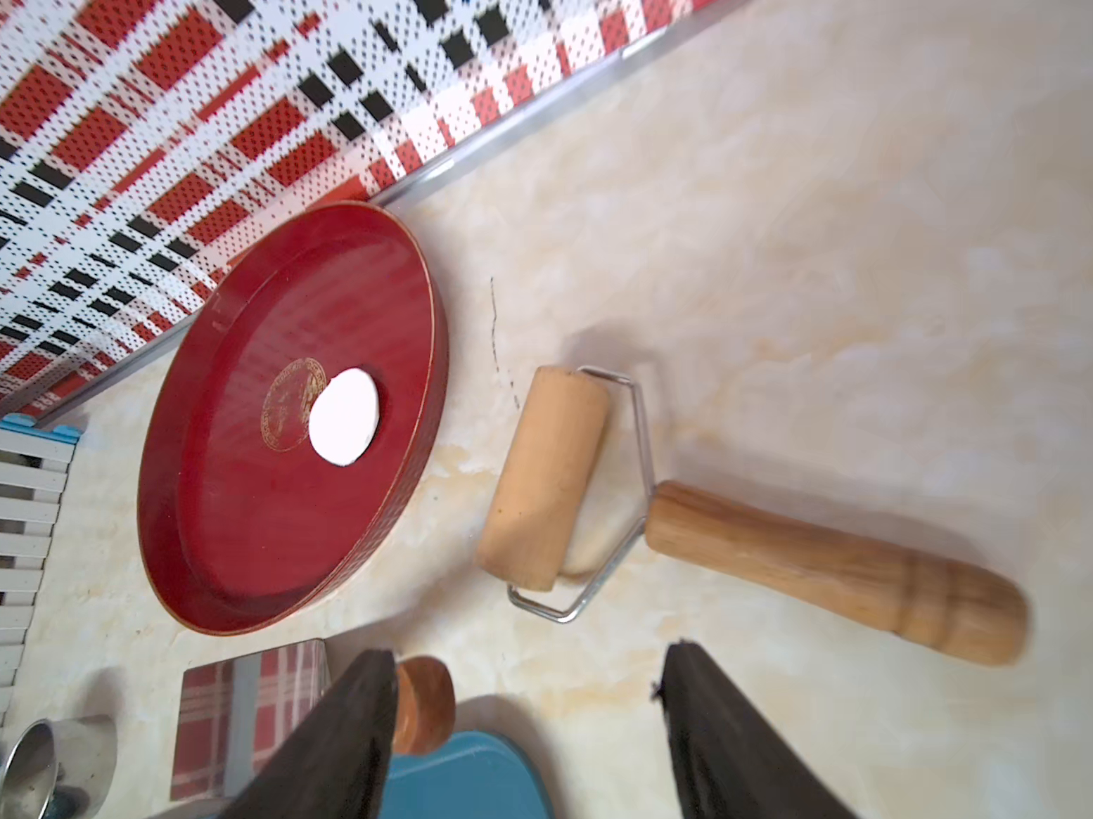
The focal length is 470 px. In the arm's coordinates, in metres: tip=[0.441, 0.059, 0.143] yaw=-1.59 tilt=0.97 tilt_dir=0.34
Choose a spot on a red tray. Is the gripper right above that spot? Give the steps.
Red tray: at (262, 522)
Spot straight below the gripper: (663, 661)
Gap right in the picture ~ -0.275 m
Gap up in the picture ~ 0.079 m
Picture right, in the arm's axes = (cos(yaw), sin(yaw)) = (cos(-1.59), sin(-1.59)) = (-0.019, -1.000)
Picture up, in the arm's axes = (-sin(yaw), cos(yaw)) = (1.000, -0.019)
Move = gap right * picture right + gap up * picture up = -0.275 * (-0.019, -1.000) + 0.079 * (1.000, -0.019) = (0.084, 0.273) m
New position = tip + move = (0.441, 0.059) + (0.084, 0.273) = (0.525, 0.332) m
Length of the move = sqrt(0.084**2 + 0.273**2) = 0.286 m
Lined up (within 0.02 m)? 0.286 >= 0.02, so no
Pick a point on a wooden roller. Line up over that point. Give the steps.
Wooden roller: at (937, 602)
Spot straight below the gripper: (663, 661)
Gap right in the picture ~ 0.092 m
Gap up in the picture ~ 0.019 m
Picture right, in the arm's axes = (cos(yaw), sin(yaw)) = (cos(-1.59), sin(-1.59)) = (-0.019, -1.000)
Picture up, in the arm's axes = (-sin(yaw), cos(yaw)) = (1.000, -0.019)
Move = gap right * picture right + gap up * picture up = 0.092 * (-0.019, -1.000) + 0.019 * (1.000, -0.019) = (0.017, -0.092) m
New position = tip + move = (0.441, 0.059) + (0.017, -0.092) = (0.458, -0.033) m
Length of the move = sqrt(0.017**2 + (-0.092)**2) = 0.094 m
Lined up to begin with (within 0.02 m)? 0.094 >= 0.02, so no
